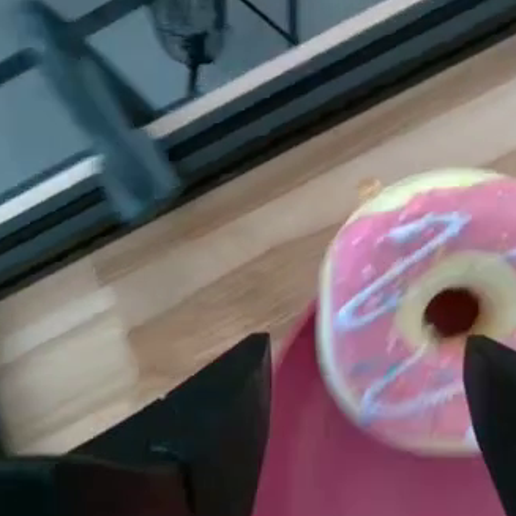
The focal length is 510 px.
Side offset from my fingertips to the pink frosted donut near (455,306)? (in centimetres) -> right 2.6 cm
how far do I still have to push forward to be even with the pink frosted donut near (455,306)
(in centimetres) -> ~3.4 cm
